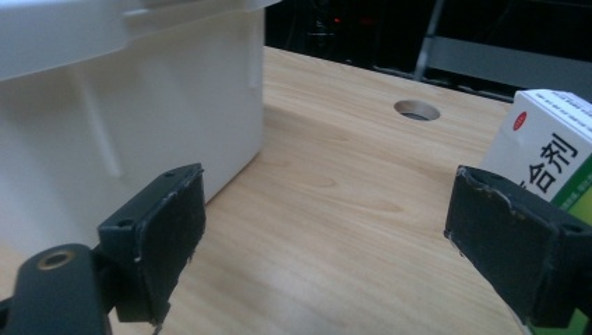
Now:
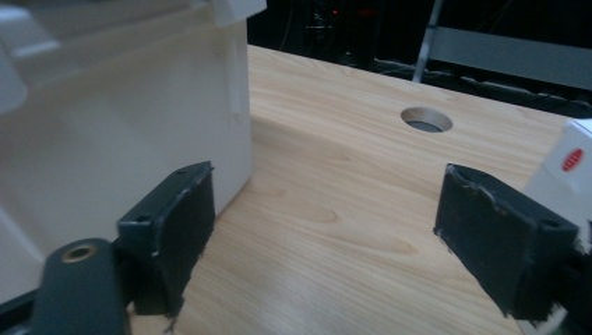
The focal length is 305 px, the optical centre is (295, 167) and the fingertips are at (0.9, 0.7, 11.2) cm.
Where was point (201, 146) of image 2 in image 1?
[223, 115]
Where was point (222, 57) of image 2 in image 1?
[245, 39]
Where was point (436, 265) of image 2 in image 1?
[418, 221]
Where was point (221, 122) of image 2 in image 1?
[240, 94]
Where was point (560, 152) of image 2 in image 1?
[512, 117]
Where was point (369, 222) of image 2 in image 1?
[362, 188]
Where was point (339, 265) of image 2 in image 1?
[336, 218]
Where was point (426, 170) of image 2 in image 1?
[414, 151]
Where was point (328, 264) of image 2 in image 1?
[327, 217]
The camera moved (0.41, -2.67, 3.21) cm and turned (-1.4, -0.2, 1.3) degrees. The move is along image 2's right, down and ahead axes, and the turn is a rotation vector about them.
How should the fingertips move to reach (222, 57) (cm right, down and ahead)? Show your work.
Same point in image 1: (245, 39)
Lens distortion: small
Without the rotation = (245, 39) rotated by (1.4, 0.2, -1.3) degrees = (243, 31)
Disparity in y = 31 - 57 = -26 px
Pixels from centre = 31 - 167 = -136 px
Depth = (focal length * move down - pixels from centre * move ahead) / disparity = (305 * (-2.67) - (-136) * 3.21) / (-26) = (-814.35 - (-436.56)) / (-26) = -377.79 / (-26) = 14.5 cm
Right of the camera = (x - centre x) * depth / focal length = (222 - 295) * 14.5 / 305 = -3.5 cm
Down from the camera = (y - centre y) * depth / focal length = (57 - 167) * 14.5 / 305 = -5.2 cm
From the fingertips = (right, down, depth) - fingertips = (-3.5, -5.2, 14.5) - (0.9, 0.7, 11.2) = (-4.4, -5.9, 3.3) cm
If I closed now, would that point be between the fingertips? no
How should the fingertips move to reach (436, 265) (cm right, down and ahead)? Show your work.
Same point in image 1: (418, 221)
Lens distortion: small
Without the rotation = (418, 221) rotated by (1.4, 0.2, -1.3) degrees = (420, 211)
Disparity in y = 211 - 265 = -54 px
Pixels from centre = 211 - 167 = 44 px
Depth = (focal length * move down - pixels from centre * move ahead) / disparity = (305 * (-2.67) - 44 * 3.21) / (-54) = (-814.35 - 141.24) / (-54) = -955.59 / (-54) = 17.7 cm
Right of the camera ~ 8.3 cm
Down from the camera ~ 5.8 cm
From the fingertips = (right, down, depth) - fingertips = (8.3, 5.8, 17.7) - (0.9, 0.7, 11.2) = (7.4, 5.1, 6.5) cm
If I closed now, would that point be between the fingertips? no
